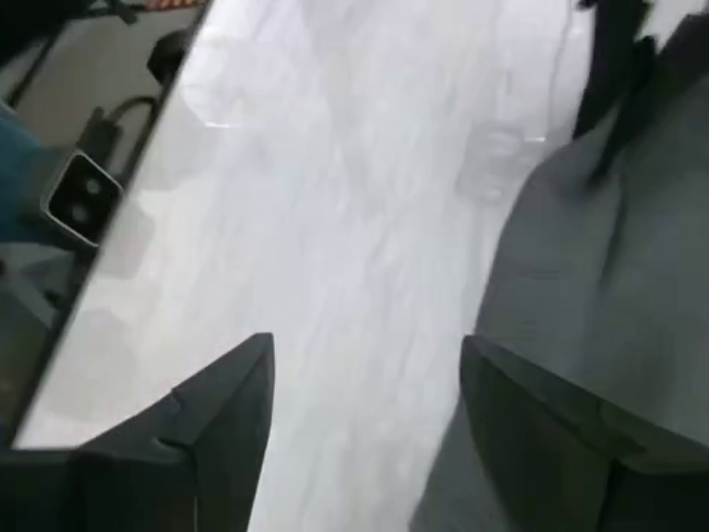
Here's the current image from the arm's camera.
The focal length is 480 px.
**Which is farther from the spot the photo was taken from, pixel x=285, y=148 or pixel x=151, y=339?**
pixel x=285, y=148

